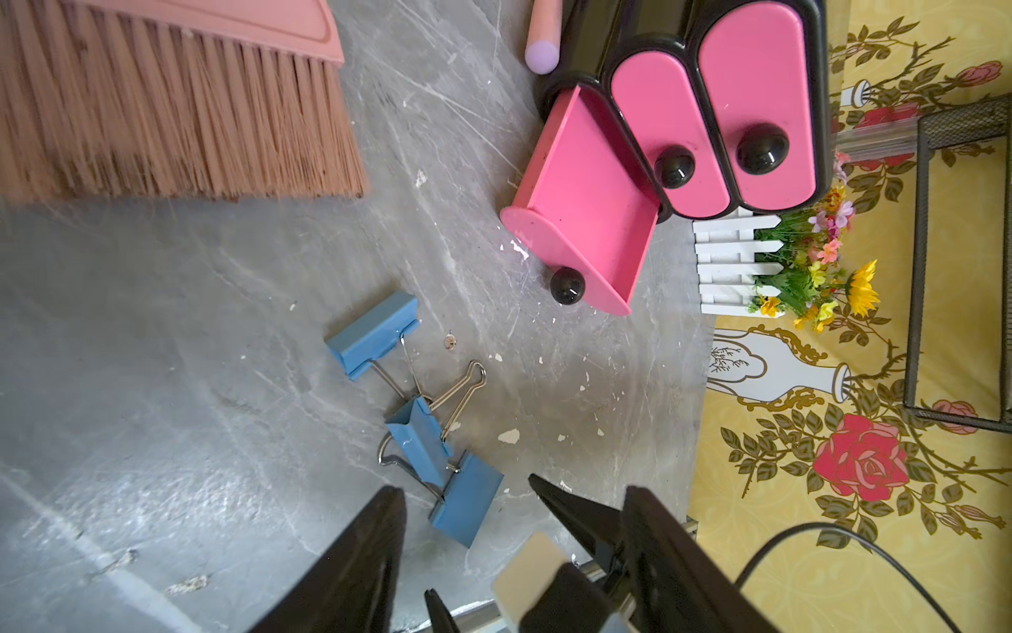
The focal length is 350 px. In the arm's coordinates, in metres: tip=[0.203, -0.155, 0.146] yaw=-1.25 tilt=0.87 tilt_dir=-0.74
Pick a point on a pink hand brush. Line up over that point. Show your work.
Pink hand brush: pixel (164, 109)
Spot straight below the gripper: (323, 390)
Gap right in the picture ≈ -0.055 m
Gap up in the picture ≈ 0.119 m
Picture right, in the arm's axes = (cos(yaw), sin(yaw)) = (cos(-1.25), sin(-1.25)) = (0.315, -0.949)
Picture up, in the arm's axes = (-sin(yaw), cos(yaw)) = (0.949, 0.315)
Move = gap right · picture right + gap up · picture up = -0.055 · (0.315, -0.949) + 0.119 · (0.949, 0.315) = (0.096, 0.090) m
New position = tip + move = (0.203, -0.155) + (0.096, 0.090) = (0.299, -0.065) m
Length of the move = √(0.096² + 0.090²) = 0.132 m
Lined up before moving (within 0.02 m)? 0.132 ≥ 0.02, so no
